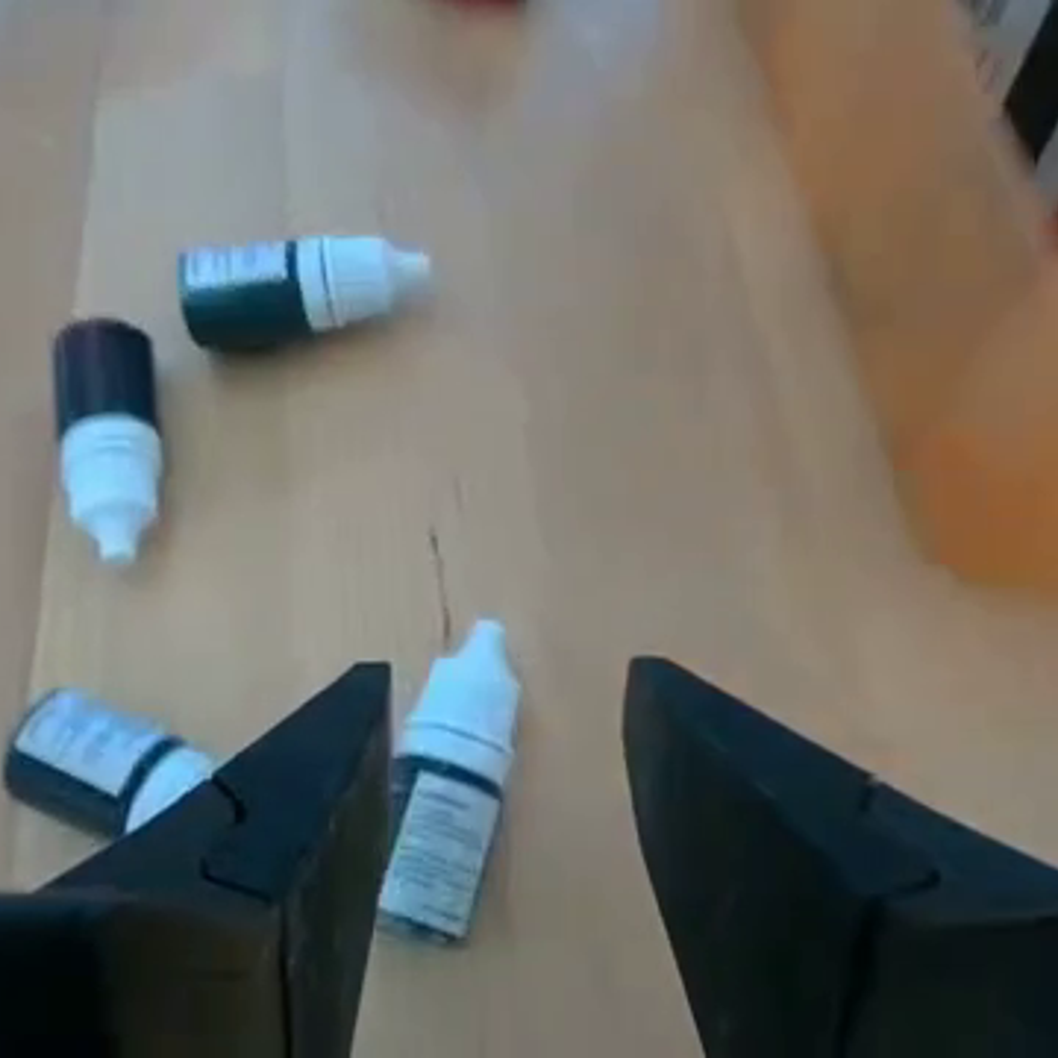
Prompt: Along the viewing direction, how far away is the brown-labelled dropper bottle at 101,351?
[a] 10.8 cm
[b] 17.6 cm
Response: b

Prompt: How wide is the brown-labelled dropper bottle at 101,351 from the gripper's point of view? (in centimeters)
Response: 1.7 cm

